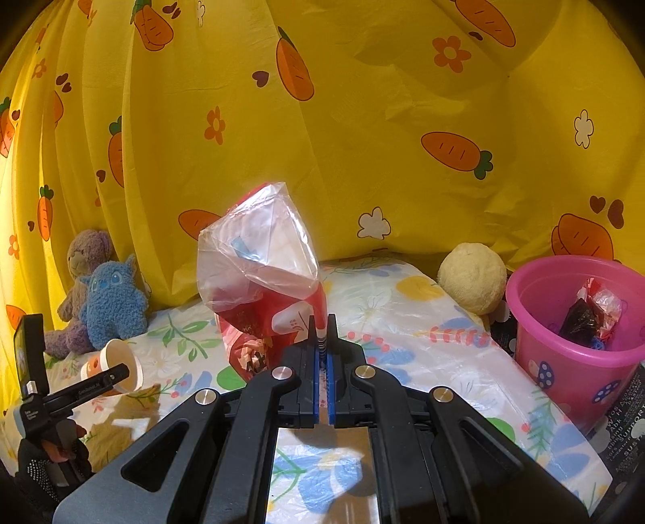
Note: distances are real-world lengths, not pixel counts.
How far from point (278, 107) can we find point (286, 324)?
358 mm

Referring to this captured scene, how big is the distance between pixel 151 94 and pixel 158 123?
8.1 cm

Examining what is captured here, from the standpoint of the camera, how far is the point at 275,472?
0.528 feet

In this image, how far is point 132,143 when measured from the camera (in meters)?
0.340

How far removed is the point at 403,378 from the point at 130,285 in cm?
57.8

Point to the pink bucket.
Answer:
(564, 379)

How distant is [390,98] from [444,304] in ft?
1.342

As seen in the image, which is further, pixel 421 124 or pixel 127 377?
pixel 421 124

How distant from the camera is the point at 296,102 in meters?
0.328

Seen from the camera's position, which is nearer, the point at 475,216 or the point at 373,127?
the point at 373,127

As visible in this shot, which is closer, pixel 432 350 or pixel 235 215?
pixel 235 215

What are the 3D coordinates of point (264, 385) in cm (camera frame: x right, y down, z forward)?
(-1.8, 4.0, 7.3)

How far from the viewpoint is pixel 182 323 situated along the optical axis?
44.1 centimetres

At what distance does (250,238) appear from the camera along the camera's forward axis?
10.1 centimetres

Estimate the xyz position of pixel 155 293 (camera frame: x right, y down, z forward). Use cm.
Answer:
(-38.2, 6.9, 48.4)

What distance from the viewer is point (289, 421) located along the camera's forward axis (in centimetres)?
6.7

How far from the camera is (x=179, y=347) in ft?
1.237

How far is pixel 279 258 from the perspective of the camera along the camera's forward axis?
97 millimetres

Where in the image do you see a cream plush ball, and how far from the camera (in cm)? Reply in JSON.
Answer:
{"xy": [471, 277], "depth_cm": 37.3}
